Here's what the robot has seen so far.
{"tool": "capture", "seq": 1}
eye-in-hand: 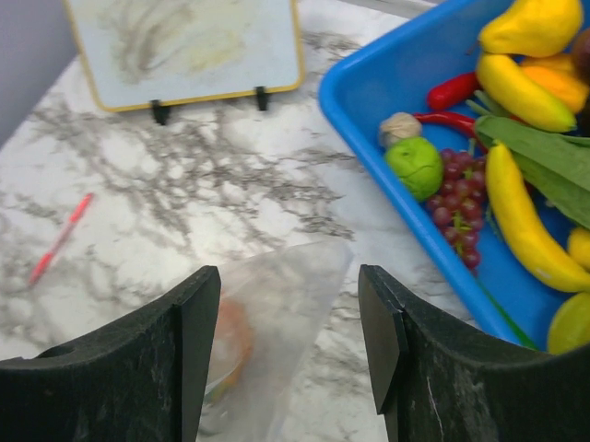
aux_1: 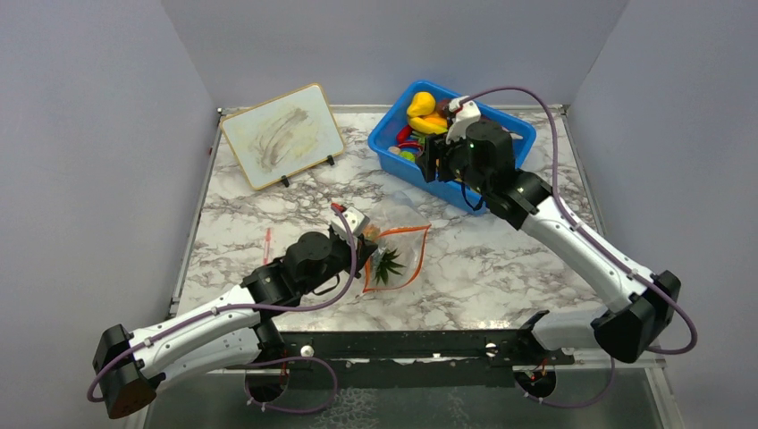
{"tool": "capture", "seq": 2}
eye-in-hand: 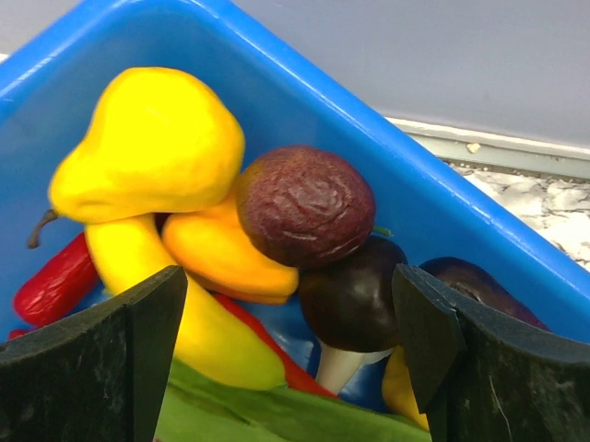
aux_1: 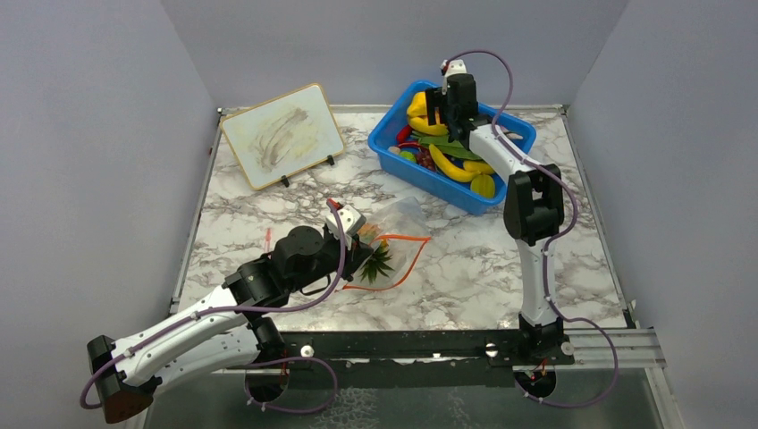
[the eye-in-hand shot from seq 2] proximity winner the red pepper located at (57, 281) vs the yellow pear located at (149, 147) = yellow pear
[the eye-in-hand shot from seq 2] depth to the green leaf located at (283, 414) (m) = 0.175
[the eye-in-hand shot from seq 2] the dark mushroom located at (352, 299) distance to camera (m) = 0.194
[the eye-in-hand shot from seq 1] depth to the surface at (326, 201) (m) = 0.479
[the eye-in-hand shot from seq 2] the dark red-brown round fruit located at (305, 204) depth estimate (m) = 0.162
